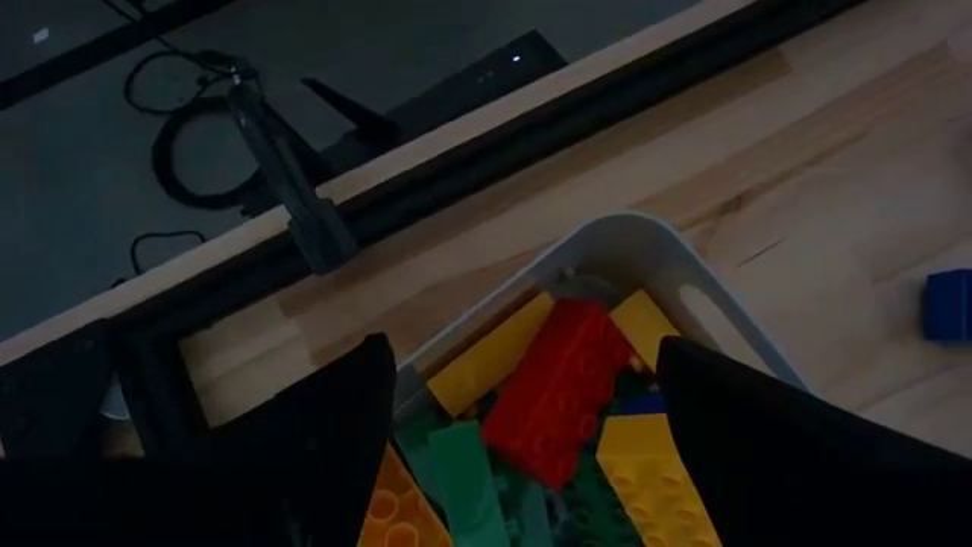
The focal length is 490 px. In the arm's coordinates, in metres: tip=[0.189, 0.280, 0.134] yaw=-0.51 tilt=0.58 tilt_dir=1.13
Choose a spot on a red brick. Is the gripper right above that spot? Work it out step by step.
Red brick: at (561, 389)
Where the gripper would land: (526, 375)
Offset right in the picture ~ 0.012 m
Offset up in the picture ~ -0.005 m
Picture right, in the arm's axes = (cos(yaw), sin(yaw)) = (cos(-0.51), sin(-0.51)) = (0.873, -0.488)
Picture up, in the arm's axes = (-sin(yaw), cos(yaw)) = (0.488, 0.873)
Move = offset right * picture right + offset up * picture up = 0.012 * (0.873, -0.488) + (-0.005) * (0.488, 0.873) = (0.008, -0.010) m
Goal = tip + move = (0.189, 0.280) + (0.008, -0.010) = (0.197, 0.270) m
Length of the move = sqrt(0.008**2 + (-0.010)**2) = 0.013 m
Lined up (within 0.02 m)? 0.013 < 0.02, so yes
